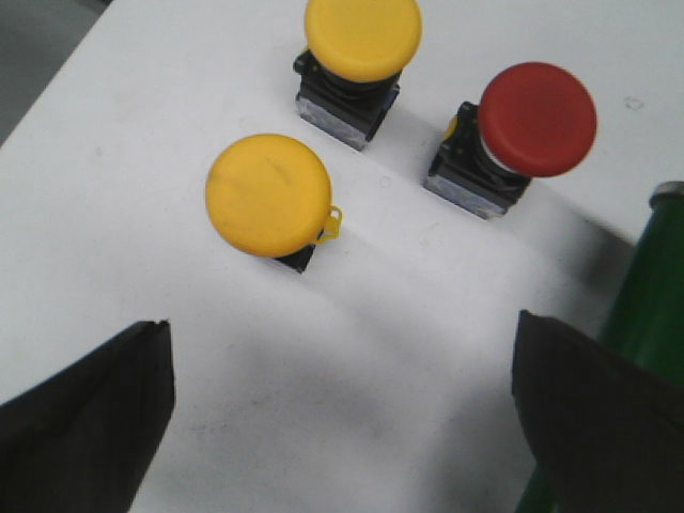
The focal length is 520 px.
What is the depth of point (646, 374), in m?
0.083
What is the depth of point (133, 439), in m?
0.091
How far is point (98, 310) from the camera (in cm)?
22.0
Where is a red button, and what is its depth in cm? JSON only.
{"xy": [538, 112], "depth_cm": 16.9}
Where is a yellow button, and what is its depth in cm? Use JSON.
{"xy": [364, 40], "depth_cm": 16.9}
